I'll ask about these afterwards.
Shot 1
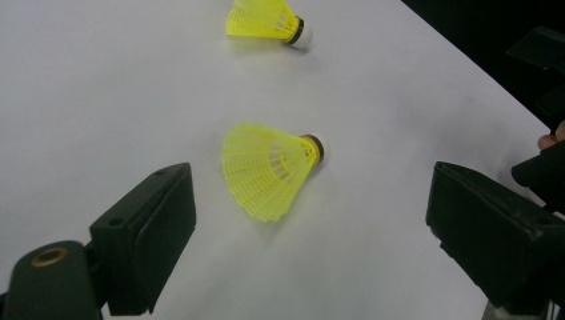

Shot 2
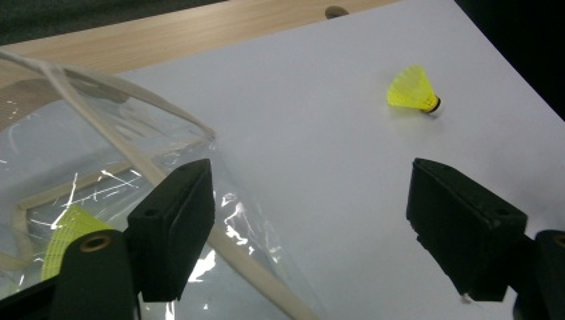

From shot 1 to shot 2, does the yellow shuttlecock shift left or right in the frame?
Right
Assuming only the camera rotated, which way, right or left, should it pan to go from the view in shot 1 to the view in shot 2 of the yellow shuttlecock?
Left
